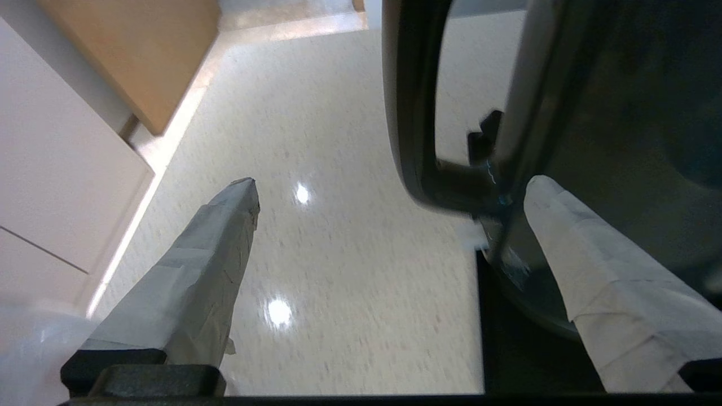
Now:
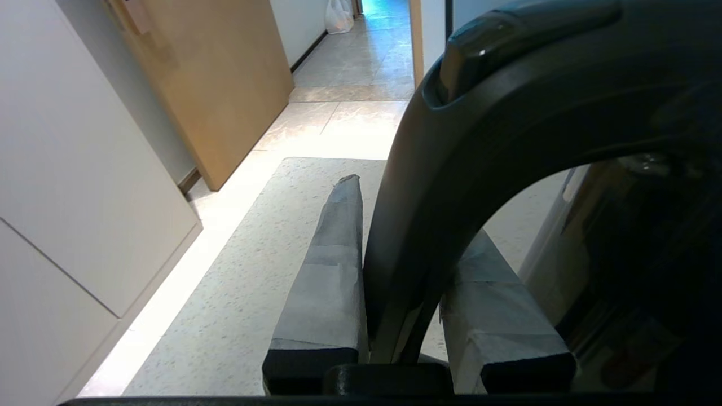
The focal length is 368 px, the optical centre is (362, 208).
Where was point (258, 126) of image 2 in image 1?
[191, 60]
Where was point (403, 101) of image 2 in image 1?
[341, 15]
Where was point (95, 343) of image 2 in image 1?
[69, 301]
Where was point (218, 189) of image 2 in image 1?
[161, 133]
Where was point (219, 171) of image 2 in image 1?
[157, 113]
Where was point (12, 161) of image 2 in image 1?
out of view
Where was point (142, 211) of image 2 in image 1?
[84, 162]
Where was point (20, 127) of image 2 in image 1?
out of view
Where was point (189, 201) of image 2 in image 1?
[135, 149]
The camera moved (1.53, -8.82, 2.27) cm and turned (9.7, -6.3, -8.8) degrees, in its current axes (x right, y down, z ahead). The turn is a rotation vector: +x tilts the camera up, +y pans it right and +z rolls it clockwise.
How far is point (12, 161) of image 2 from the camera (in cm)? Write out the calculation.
Match in image 1: out of view, so can't triangulate
Depth ~ 103.2 cm
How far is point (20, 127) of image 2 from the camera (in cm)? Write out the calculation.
Match in image 1: out of view, so can't triangulate
Depth ~ 104.5 cm
